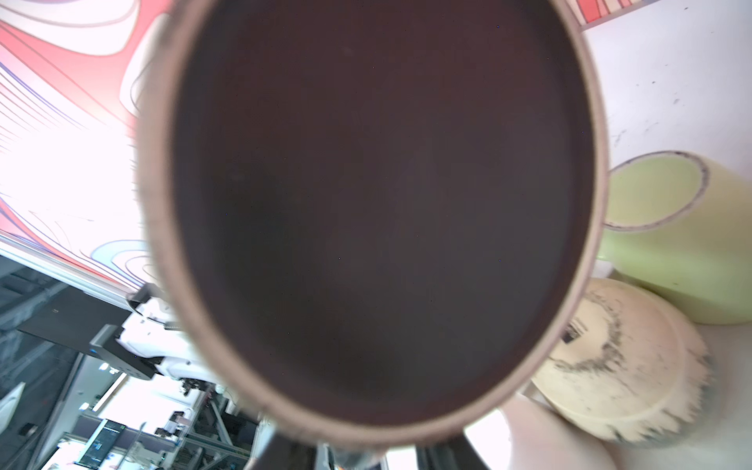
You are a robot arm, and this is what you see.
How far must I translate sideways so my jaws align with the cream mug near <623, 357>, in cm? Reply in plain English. Measured left/right from the fingertips, the cream mug near <623, 357> sits 15.3 cm right.
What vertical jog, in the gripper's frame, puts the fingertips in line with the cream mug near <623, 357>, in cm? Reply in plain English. The up/down offset of the cream mug near <623, 357> from the tool axis, in the gripper frame, is 4.0 cm down.
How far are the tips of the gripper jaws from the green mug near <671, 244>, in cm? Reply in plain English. The distance separating the green mug near <671, 244> from the fingertips is 19.8 cm.
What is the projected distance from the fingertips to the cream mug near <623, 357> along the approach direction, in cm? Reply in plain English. The axial distance from the jaws to the cream mug near <623, 357> is 4.2 cm.
